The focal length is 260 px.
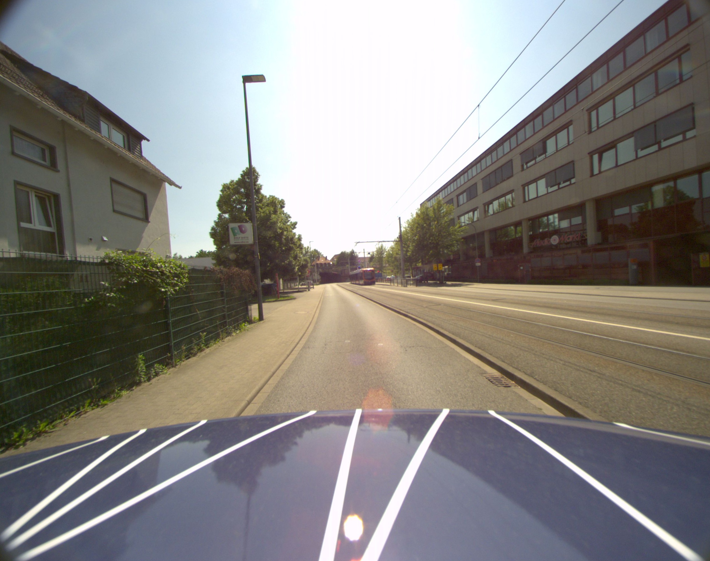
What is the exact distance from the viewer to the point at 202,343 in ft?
18.7

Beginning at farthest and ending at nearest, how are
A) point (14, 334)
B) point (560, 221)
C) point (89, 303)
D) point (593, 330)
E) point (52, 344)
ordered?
point (560, 221), point (593, 330), point (89, 303), point (52, 344), point (14, 334)

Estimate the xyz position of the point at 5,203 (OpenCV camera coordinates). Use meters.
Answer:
(-9.89, -2.18, 7.49)

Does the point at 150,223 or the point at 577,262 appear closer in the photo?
the point at 150,223

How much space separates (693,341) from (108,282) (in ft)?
31.9

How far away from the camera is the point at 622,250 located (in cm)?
1845

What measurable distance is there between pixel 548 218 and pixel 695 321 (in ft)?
83.0

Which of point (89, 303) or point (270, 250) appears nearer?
point (89, 303)

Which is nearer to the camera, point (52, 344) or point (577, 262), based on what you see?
point (52, 344)

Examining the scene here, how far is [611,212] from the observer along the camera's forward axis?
20.7 meters

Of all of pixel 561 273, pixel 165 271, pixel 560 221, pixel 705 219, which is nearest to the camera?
pixel 165 271

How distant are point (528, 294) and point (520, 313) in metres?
9.05

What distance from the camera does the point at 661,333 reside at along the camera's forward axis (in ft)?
17.2

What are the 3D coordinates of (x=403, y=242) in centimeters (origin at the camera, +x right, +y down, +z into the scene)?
(853, -670, 4537)

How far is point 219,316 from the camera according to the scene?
22.5 feet

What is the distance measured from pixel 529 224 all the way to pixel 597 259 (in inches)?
390

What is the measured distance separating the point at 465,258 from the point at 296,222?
28.5 meters

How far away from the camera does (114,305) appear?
366 centimetres

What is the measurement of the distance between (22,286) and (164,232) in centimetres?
1423

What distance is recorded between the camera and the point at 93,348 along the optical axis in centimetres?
334

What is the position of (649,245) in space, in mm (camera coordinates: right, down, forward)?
(19632, -2312, 16856)

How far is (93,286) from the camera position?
3.40 metres

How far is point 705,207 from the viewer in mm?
15440
